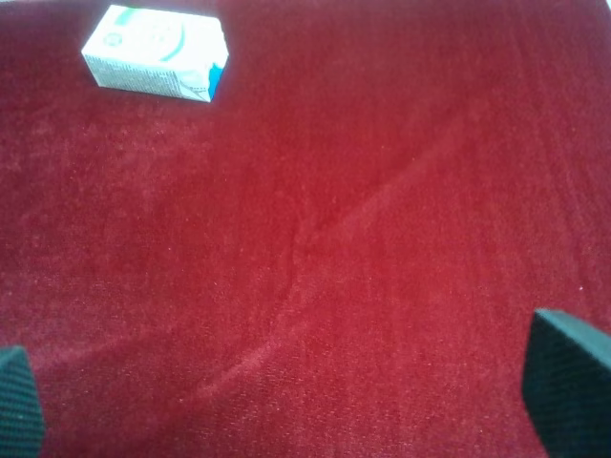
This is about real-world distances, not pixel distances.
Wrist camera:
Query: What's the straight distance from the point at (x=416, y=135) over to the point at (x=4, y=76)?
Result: 37.0 cm
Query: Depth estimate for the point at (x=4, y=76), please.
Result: 53.0 cm
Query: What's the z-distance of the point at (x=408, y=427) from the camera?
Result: 34.9 cm
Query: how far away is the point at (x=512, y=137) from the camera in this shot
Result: 47.4 cm
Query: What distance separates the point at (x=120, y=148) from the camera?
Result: 47.8 cm
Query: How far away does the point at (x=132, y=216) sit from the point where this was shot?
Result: 43.9 cm
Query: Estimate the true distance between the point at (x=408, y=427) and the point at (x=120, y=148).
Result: 31.0 cm
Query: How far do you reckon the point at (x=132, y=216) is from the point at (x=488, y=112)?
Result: 29.9 cm
